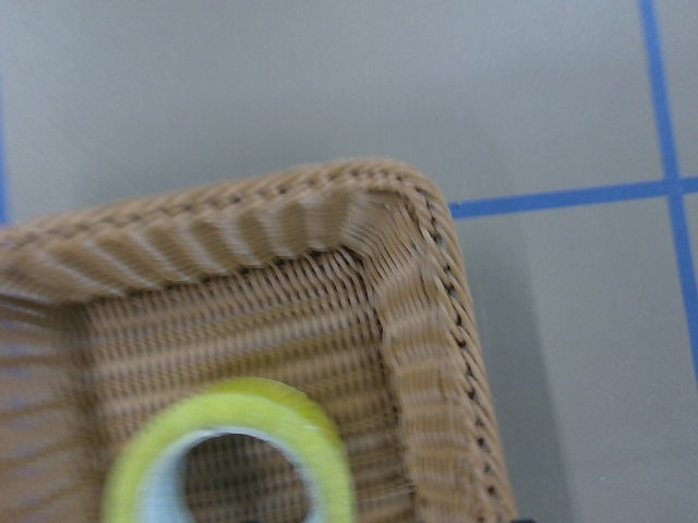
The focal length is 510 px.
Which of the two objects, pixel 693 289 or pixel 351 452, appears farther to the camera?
pixel 693 289

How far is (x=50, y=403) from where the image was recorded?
296 millimetres

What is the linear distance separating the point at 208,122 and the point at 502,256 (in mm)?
225

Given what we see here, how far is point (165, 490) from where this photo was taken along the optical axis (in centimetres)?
28.1

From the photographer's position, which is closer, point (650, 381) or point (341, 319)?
point (341, 319)

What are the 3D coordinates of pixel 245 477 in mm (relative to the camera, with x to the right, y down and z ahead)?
(-64, 133, 315)

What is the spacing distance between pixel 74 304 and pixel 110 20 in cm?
20.9

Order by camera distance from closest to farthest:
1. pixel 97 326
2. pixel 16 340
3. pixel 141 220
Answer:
pixel 141 220 → pixel 16 340 → pixel 97 326

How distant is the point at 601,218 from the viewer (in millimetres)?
349

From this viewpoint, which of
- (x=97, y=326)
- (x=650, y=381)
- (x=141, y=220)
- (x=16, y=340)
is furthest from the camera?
(x=650, y=381)

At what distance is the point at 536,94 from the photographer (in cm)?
35.7

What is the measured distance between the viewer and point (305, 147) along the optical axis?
356 millimetres

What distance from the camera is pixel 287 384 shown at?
31.3 centimetres

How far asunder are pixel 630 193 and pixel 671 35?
120 mm

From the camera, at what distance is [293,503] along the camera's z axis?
12.28 inches

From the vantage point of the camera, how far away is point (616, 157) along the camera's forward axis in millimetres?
353

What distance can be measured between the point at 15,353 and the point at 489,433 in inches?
10.33

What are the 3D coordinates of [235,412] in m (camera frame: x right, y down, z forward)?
(-0.059, 0.077, 0.262)

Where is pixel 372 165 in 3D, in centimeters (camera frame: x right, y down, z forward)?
(1.2, -5.2, 26.5)

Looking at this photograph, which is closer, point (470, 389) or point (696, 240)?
point (470, 389)

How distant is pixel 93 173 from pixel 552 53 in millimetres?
336

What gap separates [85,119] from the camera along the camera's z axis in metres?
0.360

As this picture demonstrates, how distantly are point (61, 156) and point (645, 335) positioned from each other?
423 mm
